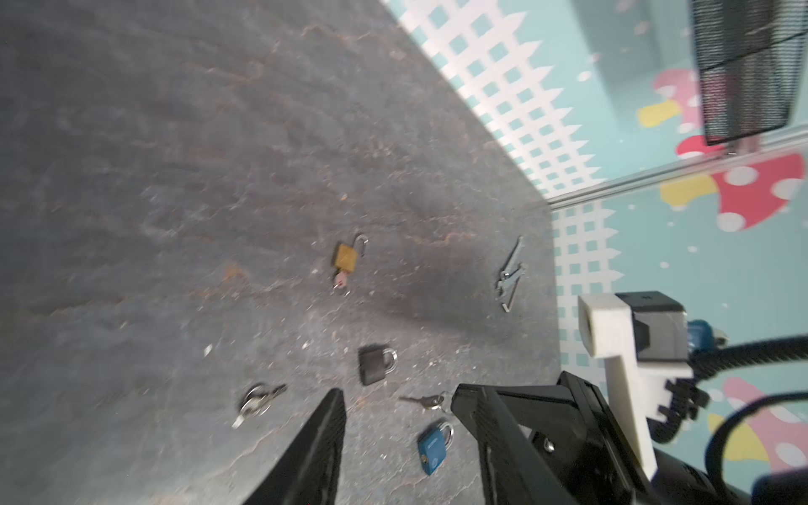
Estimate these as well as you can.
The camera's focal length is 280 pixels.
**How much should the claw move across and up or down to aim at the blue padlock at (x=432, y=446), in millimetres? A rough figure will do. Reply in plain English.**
Needs 32 millimeters to the right and 282 millimeters down to point at the blue padlock at (x=432, y=446).

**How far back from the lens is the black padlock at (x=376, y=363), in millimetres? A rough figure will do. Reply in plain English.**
It's about 317 millimeters away.

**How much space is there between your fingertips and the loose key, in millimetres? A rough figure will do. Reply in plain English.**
Around 319 millimeters to the loose key.

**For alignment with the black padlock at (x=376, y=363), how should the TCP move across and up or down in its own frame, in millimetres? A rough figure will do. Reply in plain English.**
To center the black padlock at (x=376, y=363) on the tool axis, the gripper moves 34 millimeters to the left and 167 millimeters down.

